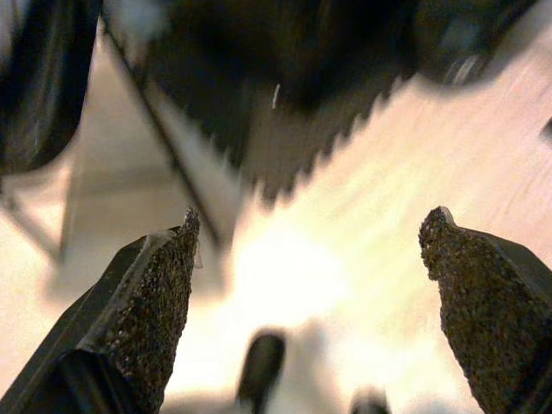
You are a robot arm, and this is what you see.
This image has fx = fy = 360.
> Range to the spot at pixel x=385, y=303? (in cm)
The spot at pixel x=385, y=303 sits about 64.0cm away.
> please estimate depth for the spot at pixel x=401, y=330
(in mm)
I'd say 619mm.
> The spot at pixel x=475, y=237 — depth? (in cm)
I'd estimate 8.2cm.
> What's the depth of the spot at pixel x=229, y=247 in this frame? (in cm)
Estimated at 74.8cm.
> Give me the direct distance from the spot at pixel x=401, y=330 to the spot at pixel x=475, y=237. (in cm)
I'd say 60.1cm.
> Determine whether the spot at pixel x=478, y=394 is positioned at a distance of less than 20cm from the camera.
yes
